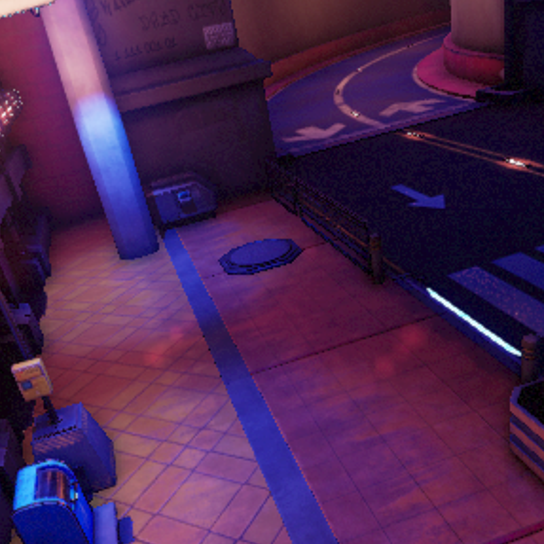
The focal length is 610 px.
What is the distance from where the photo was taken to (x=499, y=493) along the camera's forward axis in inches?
277

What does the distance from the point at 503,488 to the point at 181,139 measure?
1593 centimetres

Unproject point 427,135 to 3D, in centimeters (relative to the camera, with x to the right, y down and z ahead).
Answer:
(609, -515, 2476)

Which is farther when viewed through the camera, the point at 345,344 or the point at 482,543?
the point at 345,344

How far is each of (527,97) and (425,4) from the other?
42.9m

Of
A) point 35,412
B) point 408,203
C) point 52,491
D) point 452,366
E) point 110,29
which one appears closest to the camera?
point 52,491

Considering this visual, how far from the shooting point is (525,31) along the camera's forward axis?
26.6 metres

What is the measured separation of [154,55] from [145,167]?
11.0ft

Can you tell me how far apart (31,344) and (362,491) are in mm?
8398

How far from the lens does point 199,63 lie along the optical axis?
2001 centimetres

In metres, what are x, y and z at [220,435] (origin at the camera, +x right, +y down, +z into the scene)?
(-0.79, 2.56, 9.12)

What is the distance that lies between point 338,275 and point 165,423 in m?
5.69

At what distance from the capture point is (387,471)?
773 centimetres

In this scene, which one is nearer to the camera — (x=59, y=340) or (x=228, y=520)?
(x=228, y=520)

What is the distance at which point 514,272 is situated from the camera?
1269 cm

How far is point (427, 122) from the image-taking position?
26.7 meters

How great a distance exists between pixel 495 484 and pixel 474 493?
30cm

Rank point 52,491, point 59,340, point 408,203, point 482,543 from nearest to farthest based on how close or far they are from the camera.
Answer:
1. point 482,543
2. point 52,491
3. point 59,340
4. point 408,203

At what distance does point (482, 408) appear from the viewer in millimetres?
8556

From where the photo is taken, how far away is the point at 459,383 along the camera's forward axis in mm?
9193

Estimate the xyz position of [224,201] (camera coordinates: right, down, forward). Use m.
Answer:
(-1.62, -2.23, 21.09)

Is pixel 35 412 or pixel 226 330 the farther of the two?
pixel 226 330

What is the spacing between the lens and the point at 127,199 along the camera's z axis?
16.9m
